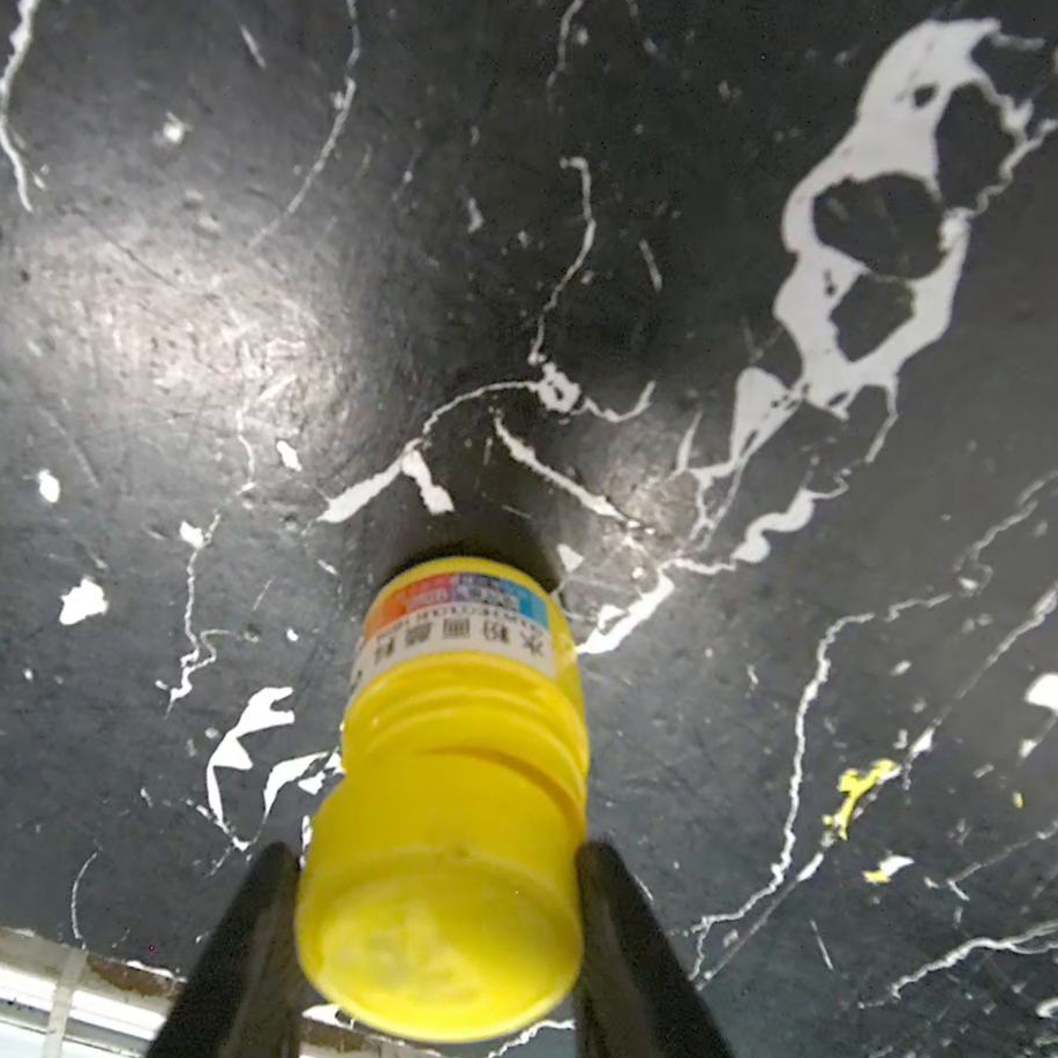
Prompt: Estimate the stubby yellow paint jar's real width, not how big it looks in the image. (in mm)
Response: 29 mm

